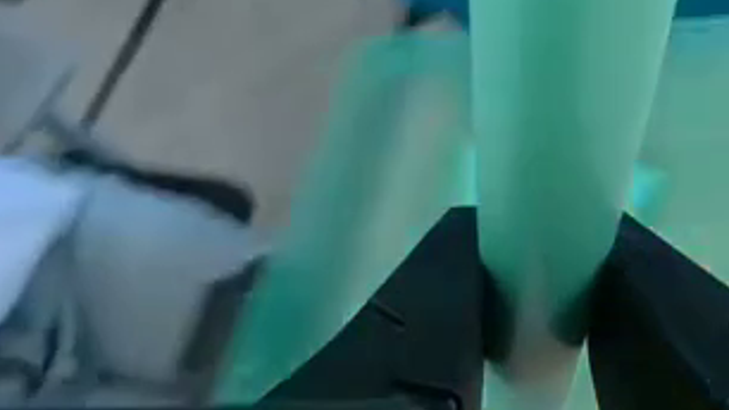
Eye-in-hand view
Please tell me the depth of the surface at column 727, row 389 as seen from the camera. 0.06 meters
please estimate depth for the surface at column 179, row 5 1.92 meters
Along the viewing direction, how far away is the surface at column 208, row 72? 1.74 meters
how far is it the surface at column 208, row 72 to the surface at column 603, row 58 1.73 meters
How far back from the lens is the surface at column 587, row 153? 0.07 meters
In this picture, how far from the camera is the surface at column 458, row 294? 0.08 meters
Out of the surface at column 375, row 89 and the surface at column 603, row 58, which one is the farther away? the surface at column 375, row 89
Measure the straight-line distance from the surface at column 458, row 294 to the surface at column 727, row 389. 0.03 meters
